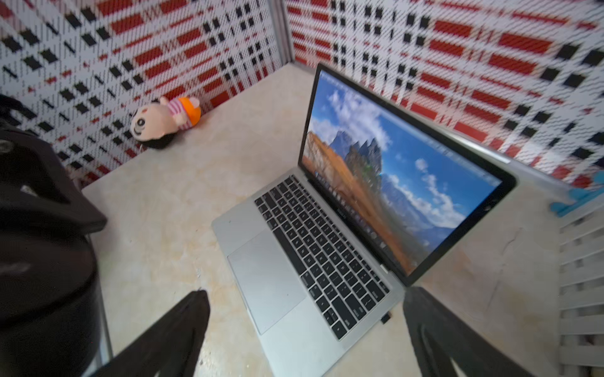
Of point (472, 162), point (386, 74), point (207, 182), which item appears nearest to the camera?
point (472, 162)

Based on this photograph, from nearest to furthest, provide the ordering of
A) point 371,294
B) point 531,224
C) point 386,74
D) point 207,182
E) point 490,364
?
point 490,364
point 371,294
point 531,224
point 207,182
point 386,74

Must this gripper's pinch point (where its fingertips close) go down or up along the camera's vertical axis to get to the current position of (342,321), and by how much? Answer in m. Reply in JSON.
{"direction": "down", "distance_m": 0.131}

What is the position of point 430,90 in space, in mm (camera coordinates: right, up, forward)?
(297, 211, 497)

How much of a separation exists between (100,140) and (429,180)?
0.763 meters

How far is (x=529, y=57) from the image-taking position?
0.345m

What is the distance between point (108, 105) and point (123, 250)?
1.167 ft

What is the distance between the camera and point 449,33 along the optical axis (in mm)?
407

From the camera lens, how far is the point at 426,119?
541 mm

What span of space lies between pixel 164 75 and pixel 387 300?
0.725m

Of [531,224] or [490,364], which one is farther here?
[531,224]

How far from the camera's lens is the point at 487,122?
0.448m

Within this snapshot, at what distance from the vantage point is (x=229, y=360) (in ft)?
0.997

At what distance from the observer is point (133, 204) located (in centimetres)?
49.2

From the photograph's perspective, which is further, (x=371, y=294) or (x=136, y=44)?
(x=136, y=44)

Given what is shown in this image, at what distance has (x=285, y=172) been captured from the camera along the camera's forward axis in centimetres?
47.5

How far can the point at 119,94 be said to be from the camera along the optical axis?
21.21 inches

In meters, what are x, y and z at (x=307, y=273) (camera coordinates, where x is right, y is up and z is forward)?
(0.007, -0.134, 0.346)

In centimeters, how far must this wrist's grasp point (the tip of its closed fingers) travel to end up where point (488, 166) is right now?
21.0

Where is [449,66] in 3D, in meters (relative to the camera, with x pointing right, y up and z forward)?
(0.304, 0.234, 0.441)

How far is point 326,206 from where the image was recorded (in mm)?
409

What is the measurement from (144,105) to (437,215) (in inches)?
28.68

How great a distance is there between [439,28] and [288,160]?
0.391m

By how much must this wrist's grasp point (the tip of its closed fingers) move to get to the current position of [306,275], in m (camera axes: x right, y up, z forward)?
(0.004, -0.085, 0.249)

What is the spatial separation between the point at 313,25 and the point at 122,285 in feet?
2.505

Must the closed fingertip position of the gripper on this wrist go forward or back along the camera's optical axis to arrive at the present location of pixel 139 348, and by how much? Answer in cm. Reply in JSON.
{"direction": "back", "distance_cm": 2.9}
